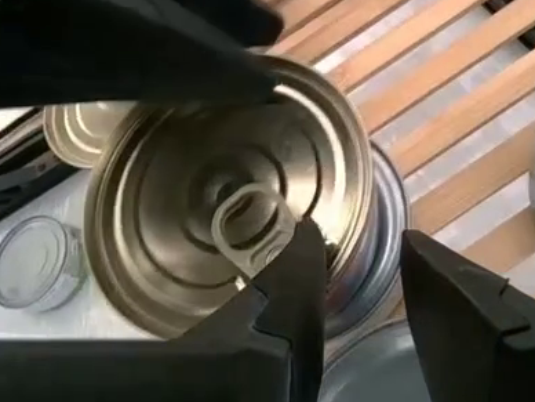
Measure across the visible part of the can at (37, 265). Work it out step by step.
Physical size: about 8.6 cm
Endpoints: (33, 309), (43, 216)
Apparent size = sqrt((43 - 33)^2 + (309 - 216)^2) = 94 px
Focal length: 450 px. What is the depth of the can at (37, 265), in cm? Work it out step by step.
Distance = focal length * physical size / apparent size = 450 * 8.6 / 94 = 41.2 cm
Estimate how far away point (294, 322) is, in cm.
6.3
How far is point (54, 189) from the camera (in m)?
0.47
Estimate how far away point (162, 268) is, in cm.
12.8
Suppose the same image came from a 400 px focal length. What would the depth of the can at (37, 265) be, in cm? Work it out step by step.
Distance = focal length * physical size / apparent size = 400 * 8.6 / 94 = 36.6 cm
